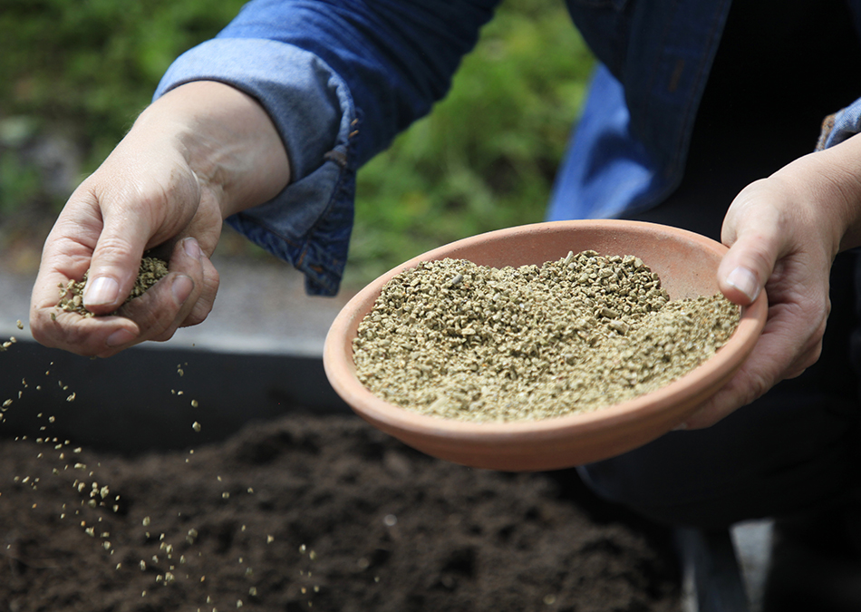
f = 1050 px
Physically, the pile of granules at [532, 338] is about 19.5 centimeters in length.
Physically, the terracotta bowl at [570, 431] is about 19.6 centimeters in length.
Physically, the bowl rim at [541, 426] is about 19.7 centimeters in length.
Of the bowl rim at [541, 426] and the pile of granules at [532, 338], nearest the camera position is the bowl rim.
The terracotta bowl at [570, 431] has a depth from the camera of 45.8 centimeters.
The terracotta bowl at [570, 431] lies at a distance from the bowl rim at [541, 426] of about 1.3 centimeters.
